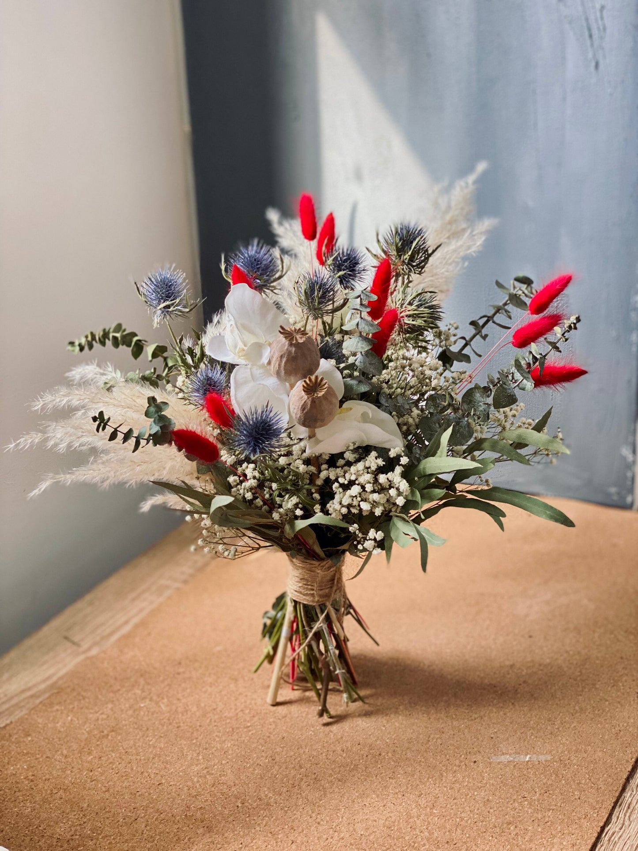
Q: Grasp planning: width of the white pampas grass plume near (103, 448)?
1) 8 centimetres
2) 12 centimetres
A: 1)
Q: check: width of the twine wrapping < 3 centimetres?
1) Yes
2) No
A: 2)
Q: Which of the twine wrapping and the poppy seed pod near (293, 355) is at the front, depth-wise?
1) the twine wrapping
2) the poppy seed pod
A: 2)
